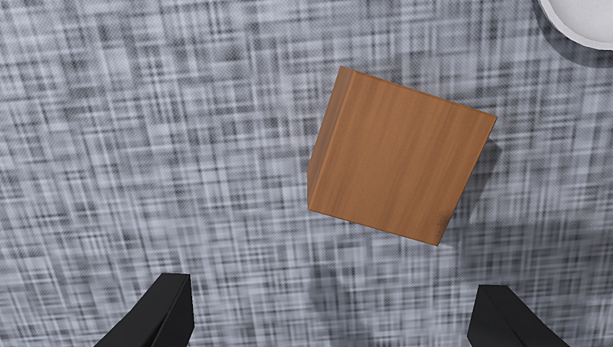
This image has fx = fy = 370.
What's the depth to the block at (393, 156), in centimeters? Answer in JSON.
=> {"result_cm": 14.3}
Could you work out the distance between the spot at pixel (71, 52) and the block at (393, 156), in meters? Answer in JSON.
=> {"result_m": 0.165}
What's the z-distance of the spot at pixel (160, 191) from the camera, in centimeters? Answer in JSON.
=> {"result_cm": 20.8}
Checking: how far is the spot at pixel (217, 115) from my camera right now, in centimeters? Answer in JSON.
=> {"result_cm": 19.5}
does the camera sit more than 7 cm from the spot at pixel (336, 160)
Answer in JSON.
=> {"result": true}
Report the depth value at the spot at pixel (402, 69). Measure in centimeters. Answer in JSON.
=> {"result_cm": 18.8}
